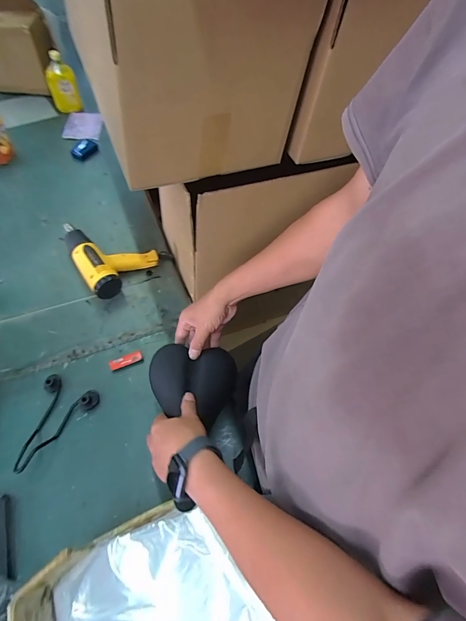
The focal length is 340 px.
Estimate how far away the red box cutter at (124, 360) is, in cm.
76.5
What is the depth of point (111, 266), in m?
0.893
